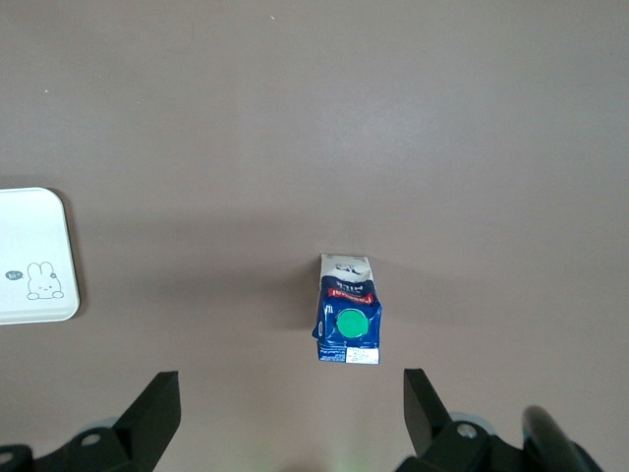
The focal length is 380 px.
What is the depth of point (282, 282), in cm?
63.2
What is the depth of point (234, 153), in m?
0.594
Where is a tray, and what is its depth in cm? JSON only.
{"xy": [34, 258], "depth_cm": 61.4}
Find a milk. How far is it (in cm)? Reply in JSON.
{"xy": [348, 323], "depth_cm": 42.7}
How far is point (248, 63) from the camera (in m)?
0.569
